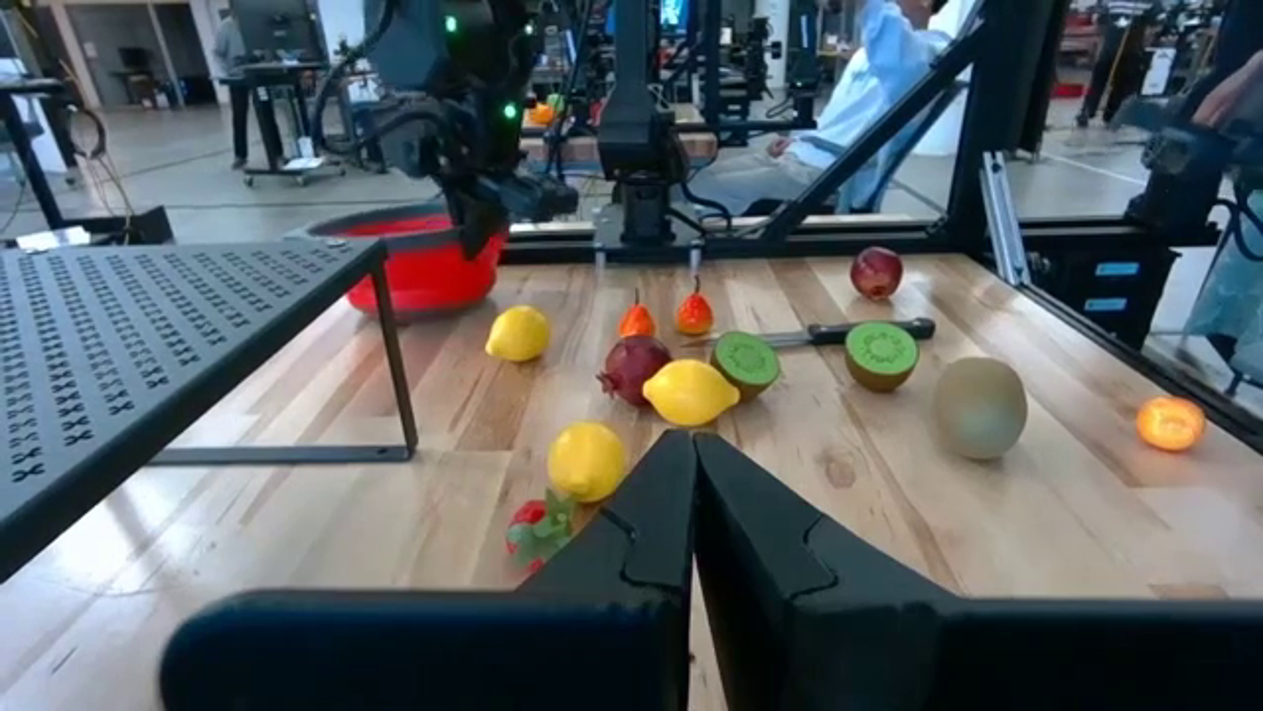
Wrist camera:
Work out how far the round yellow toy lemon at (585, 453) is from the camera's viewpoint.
About 34.8 centimetres
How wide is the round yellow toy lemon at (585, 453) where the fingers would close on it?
About 4.2 centimetres
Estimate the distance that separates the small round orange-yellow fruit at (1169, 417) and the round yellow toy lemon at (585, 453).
About 34.6 centimetres
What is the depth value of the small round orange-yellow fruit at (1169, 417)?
About 37.5 centimetres
